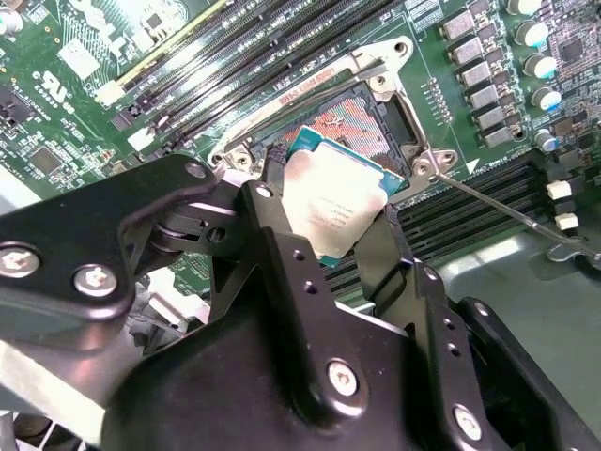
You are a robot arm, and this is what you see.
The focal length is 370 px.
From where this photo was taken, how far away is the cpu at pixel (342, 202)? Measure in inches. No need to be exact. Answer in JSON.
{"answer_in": 6}

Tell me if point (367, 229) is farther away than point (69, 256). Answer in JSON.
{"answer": true}

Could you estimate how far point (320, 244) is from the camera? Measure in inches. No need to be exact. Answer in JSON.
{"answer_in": 6}

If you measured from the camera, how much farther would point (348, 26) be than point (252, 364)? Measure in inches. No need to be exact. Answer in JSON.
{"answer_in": 3}

